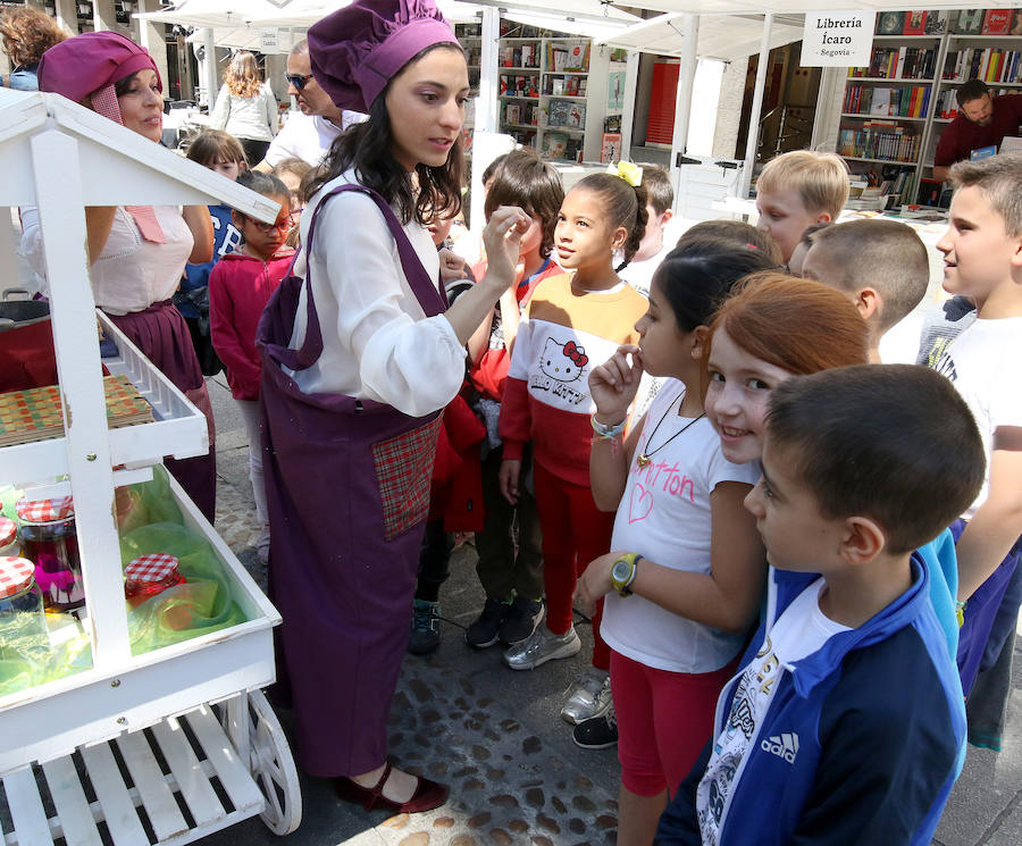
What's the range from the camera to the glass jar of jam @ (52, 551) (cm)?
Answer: 206.7 centimetres.
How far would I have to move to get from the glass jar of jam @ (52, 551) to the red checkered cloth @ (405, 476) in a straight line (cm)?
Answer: 65.8 centimetres.
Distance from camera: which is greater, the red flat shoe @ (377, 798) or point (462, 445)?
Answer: Point (462, 445).
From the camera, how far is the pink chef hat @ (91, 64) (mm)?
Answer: 2379 millimetres.
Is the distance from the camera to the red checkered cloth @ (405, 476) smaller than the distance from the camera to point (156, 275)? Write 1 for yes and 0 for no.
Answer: 1
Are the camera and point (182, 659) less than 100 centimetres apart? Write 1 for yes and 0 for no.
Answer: 0
